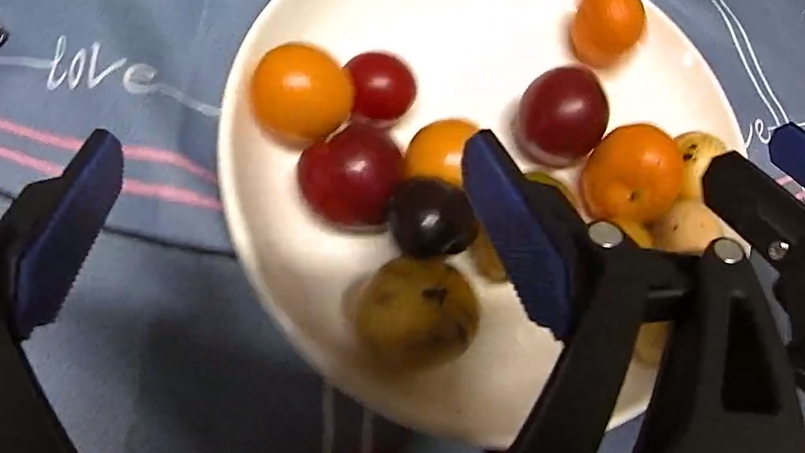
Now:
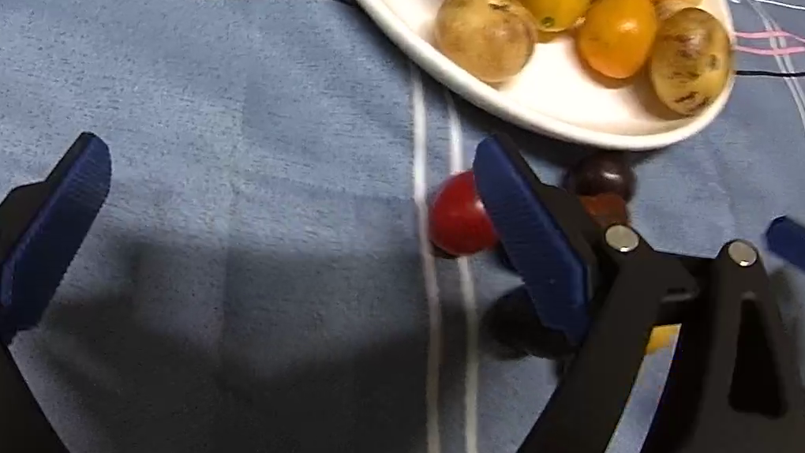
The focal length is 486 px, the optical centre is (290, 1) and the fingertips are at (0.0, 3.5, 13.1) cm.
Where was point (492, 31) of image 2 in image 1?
[416, 339]
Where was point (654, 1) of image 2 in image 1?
[658, 220]
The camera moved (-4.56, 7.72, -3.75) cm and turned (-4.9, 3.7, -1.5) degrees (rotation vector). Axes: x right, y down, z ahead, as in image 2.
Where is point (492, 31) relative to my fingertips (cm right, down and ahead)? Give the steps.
Same point in image 1: (416, 339)
Lens distortion: too large to triangulate
Estimated depth ≈ 16.0 cm
Right of the camera ≈ 7.1 cm
Down from the camera ≈ 1.0 cm
From the fingertips = (right, down, depth) − fingertips = (7.1, 1.0, 16.0) − (0.0, 3.5, 13.1) = (7.1, -2.5, 2.9) cm
Between the fingers? no
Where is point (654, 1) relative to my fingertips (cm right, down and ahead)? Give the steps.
Same point in image 1: (658, 220)
Lens distortion: too large to triangulate
Estimated depth ≈ 18.9 cm
Right of the camera ≈ 17.9 cm
Down from the camera ≈ 0.0 cm
From the fingertips = (right, down, depth) − fingertips = (17.9, 0.0, 18.9) − (0.0, 3.5, 13.1) = (17.9, -3.5, 5.8) cm
Between the fingers? no
